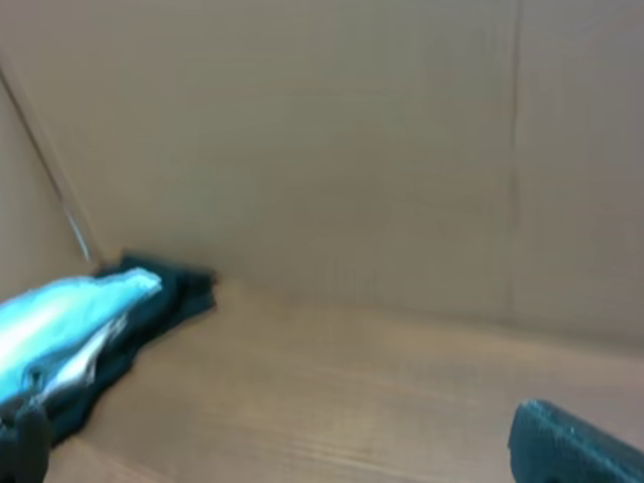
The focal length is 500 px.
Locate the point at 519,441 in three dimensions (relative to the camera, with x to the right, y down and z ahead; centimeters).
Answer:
(3.7, 3.8, 9.6)

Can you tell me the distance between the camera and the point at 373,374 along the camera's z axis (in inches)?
24.78

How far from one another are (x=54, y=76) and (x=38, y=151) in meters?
0.228

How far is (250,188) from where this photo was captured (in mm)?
746

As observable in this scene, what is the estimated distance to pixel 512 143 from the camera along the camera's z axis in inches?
21.90

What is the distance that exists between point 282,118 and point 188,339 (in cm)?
36.0

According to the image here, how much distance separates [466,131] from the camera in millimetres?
569

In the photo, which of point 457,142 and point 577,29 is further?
point 457,142

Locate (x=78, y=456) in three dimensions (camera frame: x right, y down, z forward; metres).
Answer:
(-0.287, 0.253, 0.555)

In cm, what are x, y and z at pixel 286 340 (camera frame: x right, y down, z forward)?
(-5.2, 14.4, 71.6)

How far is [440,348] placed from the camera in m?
0.661

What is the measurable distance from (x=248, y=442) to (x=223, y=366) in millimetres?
149

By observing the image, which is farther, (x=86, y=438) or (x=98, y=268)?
(x=98, y=268)

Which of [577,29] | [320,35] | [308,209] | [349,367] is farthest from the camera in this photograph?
[308,209]

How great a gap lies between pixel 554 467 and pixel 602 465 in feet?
0.042

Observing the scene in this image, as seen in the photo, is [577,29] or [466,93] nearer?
[577,29]

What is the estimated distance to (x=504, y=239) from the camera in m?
0.620

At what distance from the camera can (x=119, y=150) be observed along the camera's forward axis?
827 mm

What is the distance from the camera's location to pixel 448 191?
61.6 centimetres

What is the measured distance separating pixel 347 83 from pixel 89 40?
1.393ft

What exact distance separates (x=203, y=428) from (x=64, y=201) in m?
0.651

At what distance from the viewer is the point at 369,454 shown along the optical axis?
519mm

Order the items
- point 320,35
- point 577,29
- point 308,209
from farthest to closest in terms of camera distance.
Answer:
point 308,209, point 320,35, point 577,29
